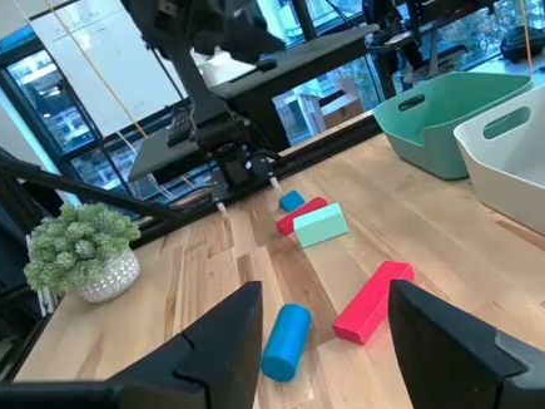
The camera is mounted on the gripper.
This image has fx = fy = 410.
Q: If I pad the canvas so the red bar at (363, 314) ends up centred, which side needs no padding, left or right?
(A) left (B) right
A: A
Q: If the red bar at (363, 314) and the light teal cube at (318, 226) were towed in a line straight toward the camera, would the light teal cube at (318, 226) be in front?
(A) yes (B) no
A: B
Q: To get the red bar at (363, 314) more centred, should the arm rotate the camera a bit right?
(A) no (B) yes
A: B
